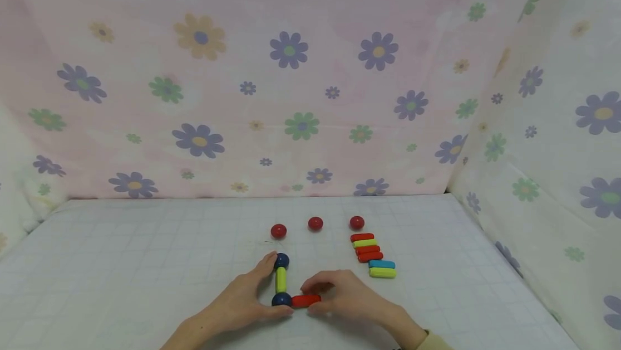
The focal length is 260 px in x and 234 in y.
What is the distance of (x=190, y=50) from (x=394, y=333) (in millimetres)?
550

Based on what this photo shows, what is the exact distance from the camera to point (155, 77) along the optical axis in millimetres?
438

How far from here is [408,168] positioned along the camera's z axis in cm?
66.1

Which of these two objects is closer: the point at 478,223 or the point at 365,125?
the point at 365,125

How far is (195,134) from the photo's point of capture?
0.525 meters

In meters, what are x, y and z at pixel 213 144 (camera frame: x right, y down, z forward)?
(-0.198, -0.069, 0.547)

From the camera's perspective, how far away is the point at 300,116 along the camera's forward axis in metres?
0.519

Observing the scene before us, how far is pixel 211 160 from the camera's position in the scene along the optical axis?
1.915ft

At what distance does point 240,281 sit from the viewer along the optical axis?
0.427 m

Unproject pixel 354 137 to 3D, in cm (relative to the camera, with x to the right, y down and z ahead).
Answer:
(9.6, -9.2, 56.8)

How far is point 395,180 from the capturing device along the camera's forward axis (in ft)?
2.275

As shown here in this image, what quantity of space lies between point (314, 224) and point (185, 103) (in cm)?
37.3

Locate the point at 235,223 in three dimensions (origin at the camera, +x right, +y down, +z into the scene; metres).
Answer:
(-0.171, 0.123, 0.610)

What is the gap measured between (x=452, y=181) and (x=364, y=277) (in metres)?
0.441

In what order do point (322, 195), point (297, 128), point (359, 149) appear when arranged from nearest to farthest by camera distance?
point (297, 128) < point (359, 149) < point (322, 195)

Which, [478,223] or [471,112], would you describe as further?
[478,223]

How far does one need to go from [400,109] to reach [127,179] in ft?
2.075

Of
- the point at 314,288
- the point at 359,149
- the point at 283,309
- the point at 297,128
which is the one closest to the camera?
the point at 283,309

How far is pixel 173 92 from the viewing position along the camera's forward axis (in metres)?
0.459

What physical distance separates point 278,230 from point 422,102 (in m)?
0.426

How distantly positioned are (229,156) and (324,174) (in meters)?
0.225

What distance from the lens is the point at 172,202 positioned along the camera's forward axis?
65.9cm

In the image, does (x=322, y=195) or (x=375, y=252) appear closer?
(x=375, y=252)
